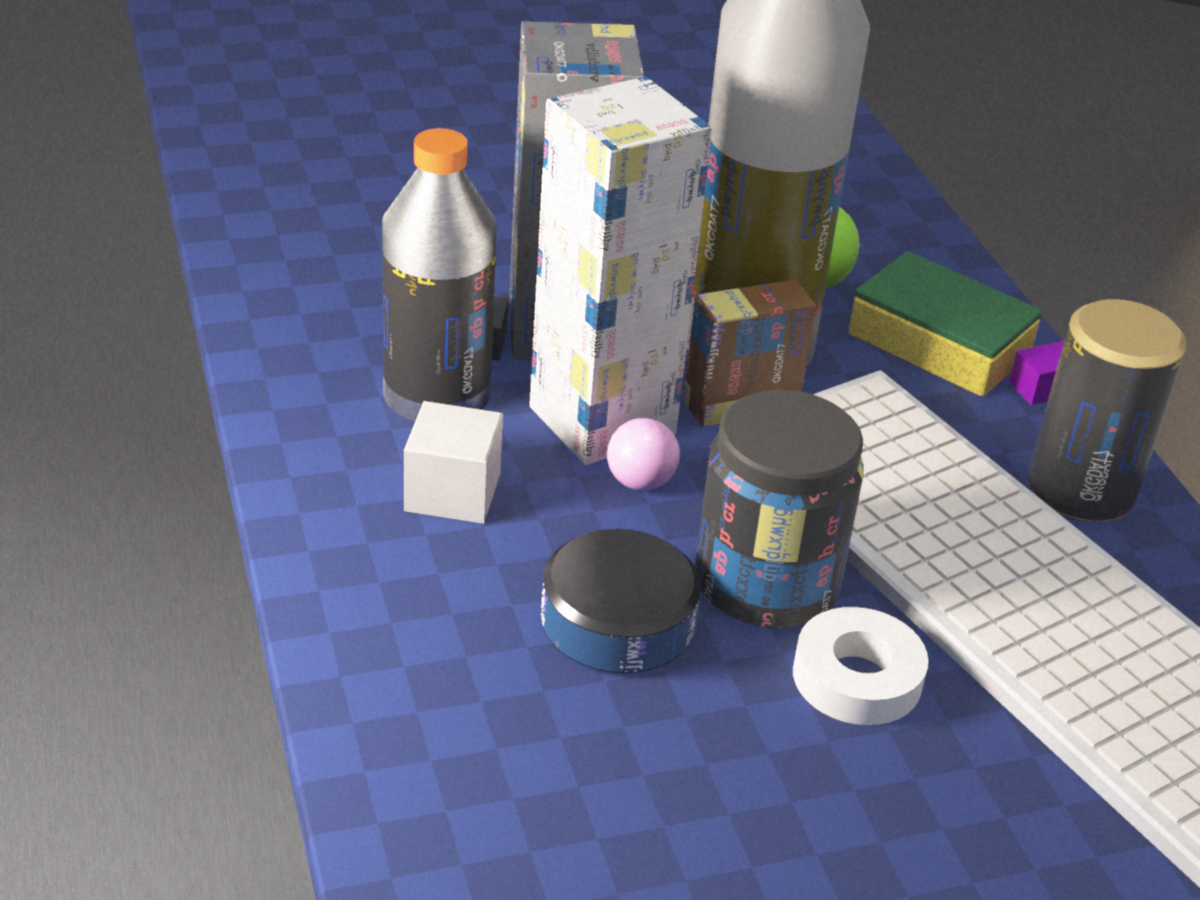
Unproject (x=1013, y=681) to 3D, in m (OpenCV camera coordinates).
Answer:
(0.219, 0.123, 0.963)

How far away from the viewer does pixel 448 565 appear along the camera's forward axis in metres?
1.025

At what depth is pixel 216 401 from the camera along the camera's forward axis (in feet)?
3.710

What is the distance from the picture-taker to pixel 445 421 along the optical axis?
1052 mm

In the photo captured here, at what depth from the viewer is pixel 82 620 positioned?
79.45 inches

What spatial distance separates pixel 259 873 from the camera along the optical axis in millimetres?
1764

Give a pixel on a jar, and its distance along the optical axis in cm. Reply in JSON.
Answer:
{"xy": [779, 507], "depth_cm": 94.3}

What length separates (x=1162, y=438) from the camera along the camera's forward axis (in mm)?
2422

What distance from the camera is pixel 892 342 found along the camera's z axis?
1.212 m

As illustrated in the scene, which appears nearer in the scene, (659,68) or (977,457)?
(977,457)

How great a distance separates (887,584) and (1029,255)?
6.069 ft

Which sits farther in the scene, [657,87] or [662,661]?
[657,87]

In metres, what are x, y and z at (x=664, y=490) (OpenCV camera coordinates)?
(0.039, 0.024, 1.091)

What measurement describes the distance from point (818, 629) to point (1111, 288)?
1.877 meters

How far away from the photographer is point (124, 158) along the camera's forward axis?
110.64 inches

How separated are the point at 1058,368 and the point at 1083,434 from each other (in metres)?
0.041

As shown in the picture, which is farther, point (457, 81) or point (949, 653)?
point (457, 81)

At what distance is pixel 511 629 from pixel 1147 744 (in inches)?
13.27
